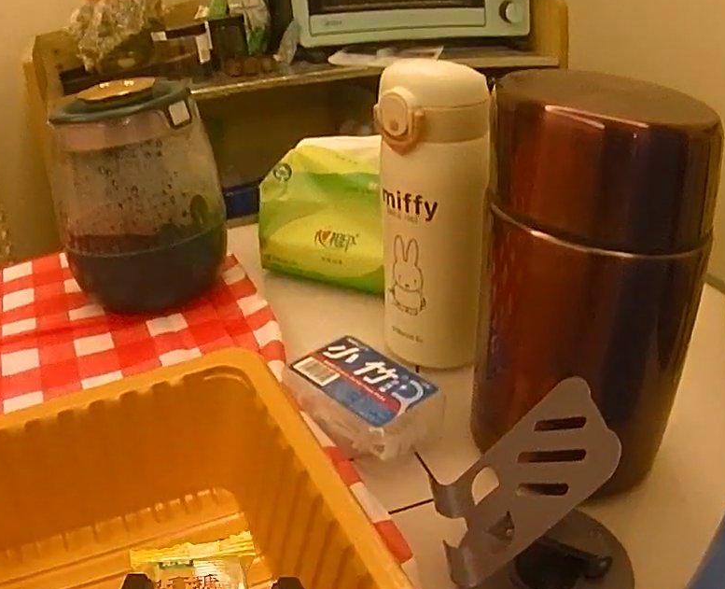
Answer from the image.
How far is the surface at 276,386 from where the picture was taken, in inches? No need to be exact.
approximately 13 inches
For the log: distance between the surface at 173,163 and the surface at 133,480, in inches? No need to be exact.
approximately 9 inches
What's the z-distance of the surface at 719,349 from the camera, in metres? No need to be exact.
approximately 0.47 metres
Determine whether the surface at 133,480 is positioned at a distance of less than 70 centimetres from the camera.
yes
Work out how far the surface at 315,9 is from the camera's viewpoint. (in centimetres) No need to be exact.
approximately 108 centimetres
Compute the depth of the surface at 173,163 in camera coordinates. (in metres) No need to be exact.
approximately 0.47 metres
